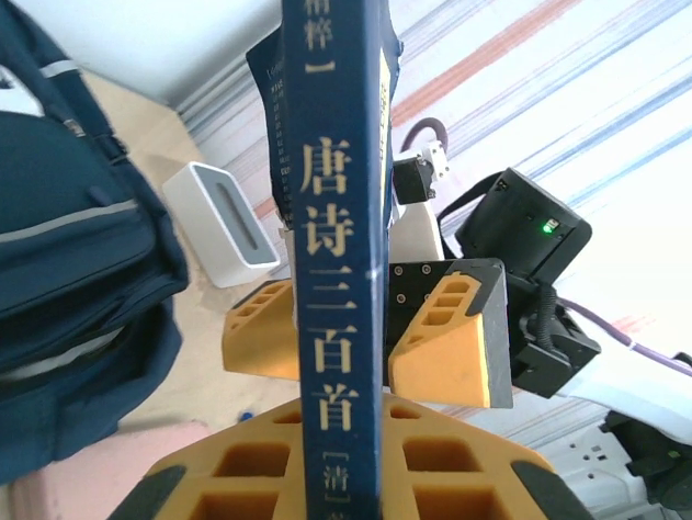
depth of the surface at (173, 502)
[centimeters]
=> 5.6
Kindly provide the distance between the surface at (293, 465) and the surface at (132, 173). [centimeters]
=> 46.0
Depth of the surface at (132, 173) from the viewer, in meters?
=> 0.448
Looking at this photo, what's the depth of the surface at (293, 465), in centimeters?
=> 6.4
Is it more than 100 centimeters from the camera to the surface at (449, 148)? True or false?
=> false
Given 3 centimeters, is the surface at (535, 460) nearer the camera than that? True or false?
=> false
